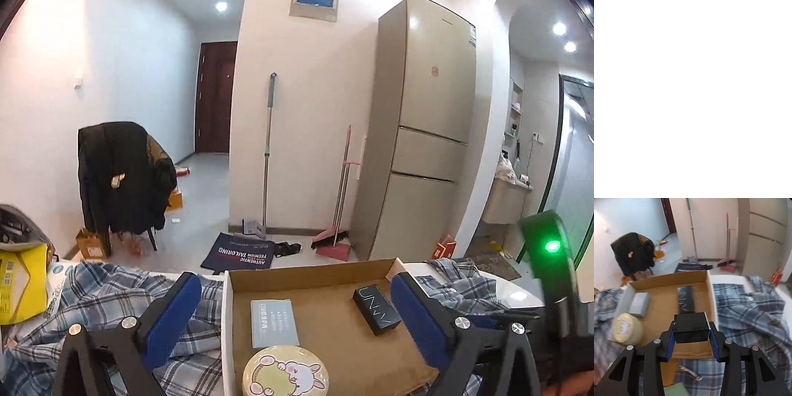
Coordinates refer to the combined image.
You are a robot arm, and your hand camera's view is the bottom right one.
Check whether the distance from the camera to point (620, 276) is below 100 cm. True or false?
false
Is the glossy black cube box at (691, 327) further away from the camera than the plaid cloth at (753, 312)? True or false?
false
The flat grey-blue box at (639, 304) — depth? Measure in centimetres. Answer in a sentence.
The distance between the lens and the flat grey-blue box at (639, 304) is 21.0 cm.
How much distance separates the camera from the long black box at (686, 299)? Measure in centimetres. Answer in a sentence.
Along the camera's viewing axis, the long black box at (686, 299) is 20.1 cm out.
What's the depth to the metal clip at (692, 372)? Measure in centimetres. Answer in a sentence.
The metal clip at (692, 372) has a depth from the camera of 12.8 cm.
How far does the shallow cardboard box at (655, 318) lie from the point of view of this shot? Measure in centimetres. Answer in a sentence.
The depth of the shallow cardboard box at (655, 318) is 20.3 cm.
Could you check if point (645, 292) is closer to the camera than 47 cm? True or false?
true
